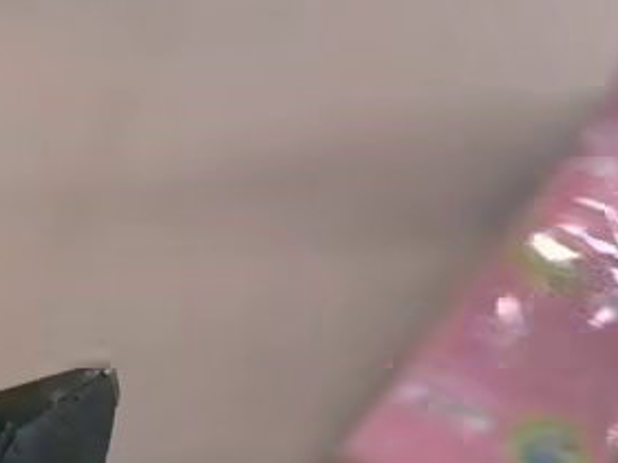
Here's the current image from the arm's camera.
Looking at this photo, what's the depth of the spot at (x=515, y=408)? about 18.2 cm
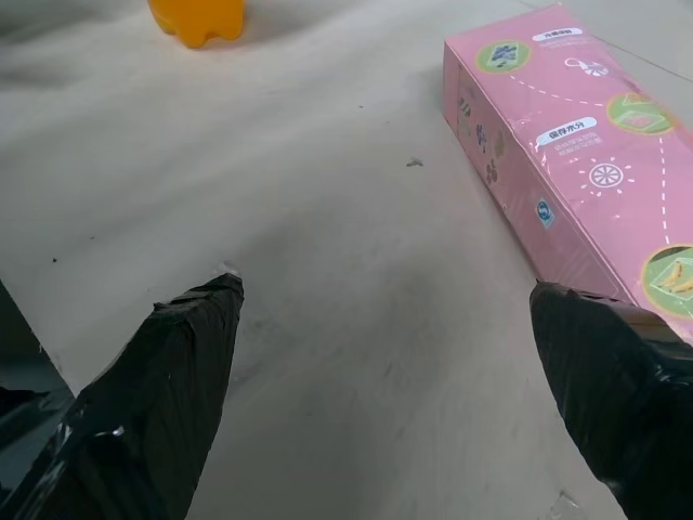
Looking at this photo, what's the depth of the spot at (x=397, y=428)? about 14.3 cm
